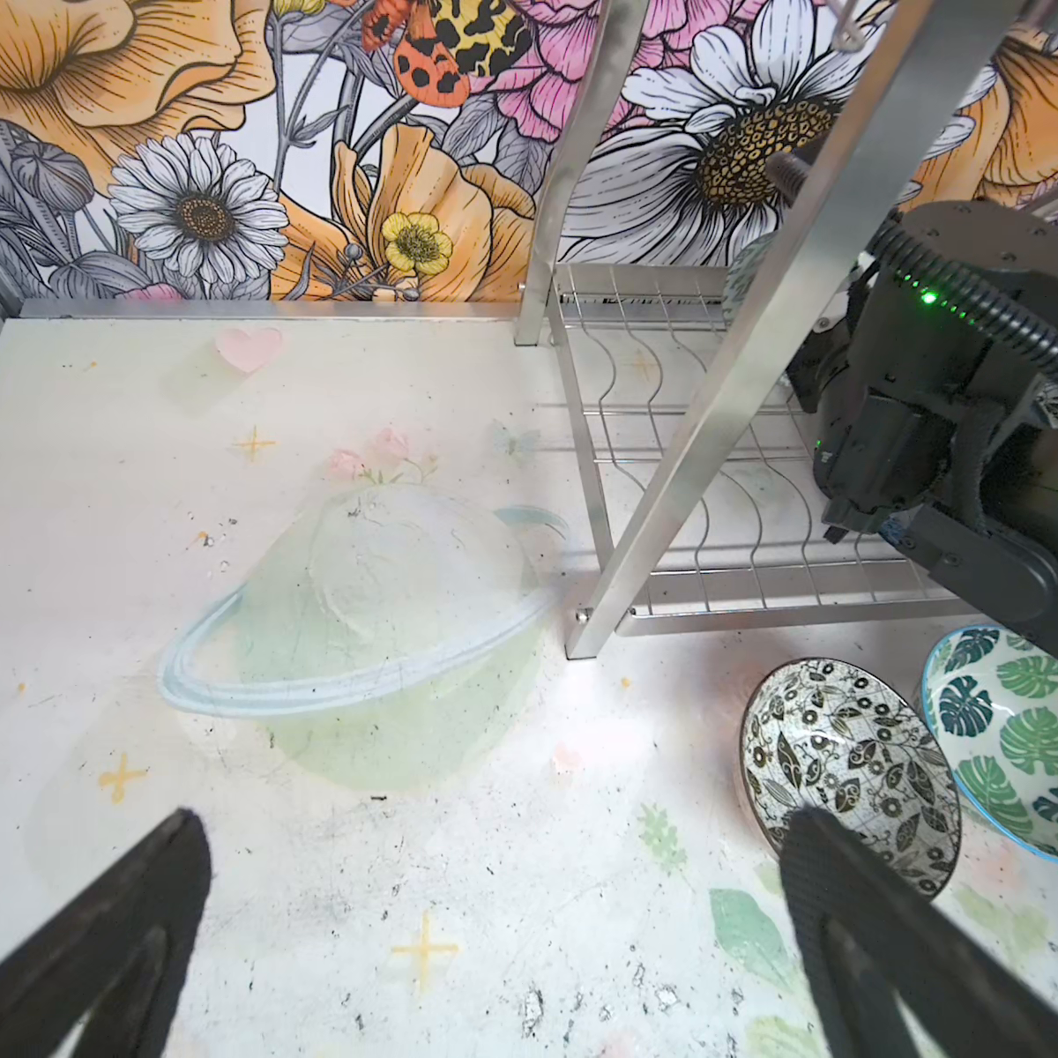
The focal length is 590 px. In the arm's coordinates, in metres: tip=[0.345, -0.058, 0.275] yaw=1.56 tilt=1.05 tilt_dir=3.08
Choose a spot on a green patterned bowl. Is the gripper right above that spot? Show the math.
Green patterned bowl: pixel (1035, 743)
Going straight down, the gripper lands at: (448, 905)
Offset right in the image ≈ 0.364 m
Offset up in the image ≈ 0.077 m
Image right, in the arm's axes = (cos(yaw), sin(yaw)) = (cos(1.56), sin(1.56)) = (0.011, 1.000)
Image up, in the arm's axes = (-sin(yaw), cos(yaw)) = (-1.000, 0.011)
Move = offset right × image right + offset up × image up = 0.364 × (0.011, 1.000) + 0.077 × (-1.000, 0.011) = (-0.073, 0.365) m
Target = tip + move = (0.345, -0.058) + (-0.073, 0.365) = (0.272, 0.307) m
Length of the move = √((-0.073)² + 0.365²) = 0.372 m
Lined up (within 0.02 m)? 0.372 ≥ 0.02, so no
